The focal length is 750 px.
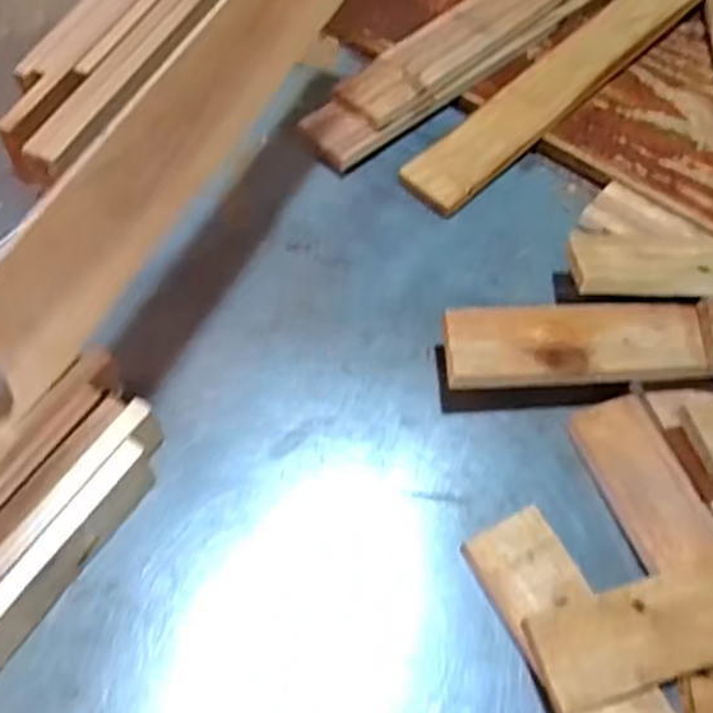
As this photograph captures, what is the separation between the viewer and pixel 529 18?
2.401ft

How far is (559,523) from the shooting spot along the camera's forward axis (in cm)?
53.1

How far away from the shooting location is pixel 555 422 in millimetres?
566

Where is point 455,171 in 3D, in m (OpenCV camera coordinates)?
(0.086, -0.160, 0.650)

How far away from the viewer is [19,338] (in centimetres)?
38.2

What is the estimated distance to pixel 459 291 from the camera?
24.56 inches

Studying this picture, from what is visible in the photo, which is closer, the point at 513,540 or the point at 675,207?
the point at 513,540

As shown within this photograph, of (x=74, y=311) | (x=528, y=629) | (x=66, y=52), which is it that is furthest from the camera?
(x=66, y=52)

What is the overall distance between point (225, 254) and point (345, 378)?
5.80 inches

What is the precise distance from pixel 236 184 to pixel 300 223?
6.9 cm

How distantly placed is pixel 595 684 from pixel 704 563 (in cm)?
11.4

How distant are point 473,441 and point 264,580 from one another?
0.588 ft

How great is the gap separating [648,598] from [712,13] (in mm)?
606

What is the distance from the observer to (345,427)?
55.8 cm

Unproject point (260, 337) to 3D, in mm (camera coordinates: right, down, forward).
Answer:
(-75, -15, 589)

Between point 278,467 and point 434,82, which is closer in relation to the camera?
point 278,467

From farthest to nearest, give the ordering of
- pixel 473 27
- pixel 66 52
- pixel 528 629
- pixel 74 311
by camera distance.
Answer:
pixel 473 27 > pixel 66 52 > pixel 528 629 > pixel 74 311

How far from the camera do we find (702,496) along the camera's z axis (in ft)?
1.744

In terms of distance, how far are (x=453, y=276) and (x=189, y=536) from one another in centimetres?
29.8

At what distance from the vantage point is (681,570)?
492mm

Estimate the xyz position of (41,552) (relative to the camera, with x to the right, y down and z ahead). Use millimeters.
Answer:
(-186, 116, 444)

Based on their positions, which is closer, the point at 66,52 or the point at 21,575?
the point at 21,575

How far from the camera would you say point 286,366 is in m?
0.580
